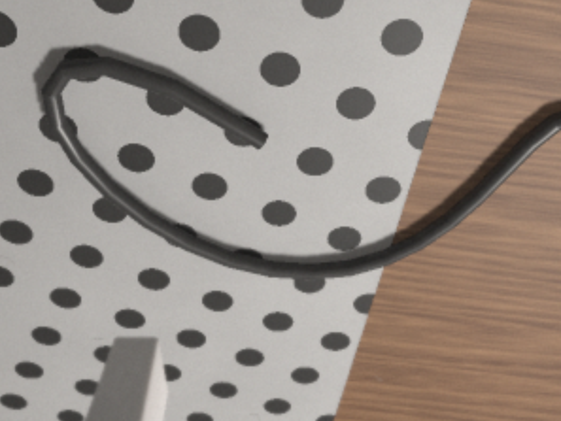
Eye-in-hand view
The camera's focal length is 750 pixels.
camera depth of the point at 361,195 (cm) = 23
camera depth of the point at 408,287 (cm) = 26
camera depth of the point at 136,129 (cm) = 22
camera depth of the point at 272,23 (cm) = 19
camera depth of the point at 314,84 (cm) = 20
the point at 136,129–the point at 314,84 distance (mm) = 54
